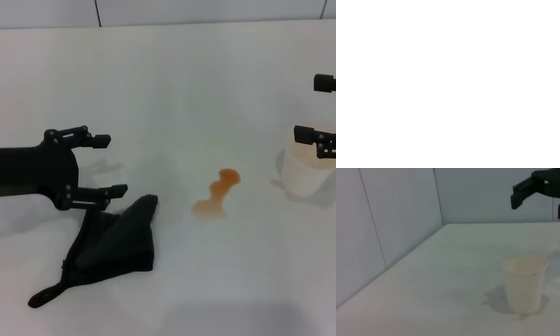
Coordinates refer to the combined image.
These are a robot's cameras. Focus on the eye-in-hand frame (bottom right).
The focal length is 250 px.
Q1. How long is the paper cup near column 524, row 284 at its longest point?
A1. ~9.7 centimeters

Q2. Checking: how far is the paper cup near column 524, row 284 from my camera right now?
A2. ~37.9 centimeters

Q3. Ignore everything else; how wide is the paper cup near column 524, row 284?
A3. ~6.0 centimeters

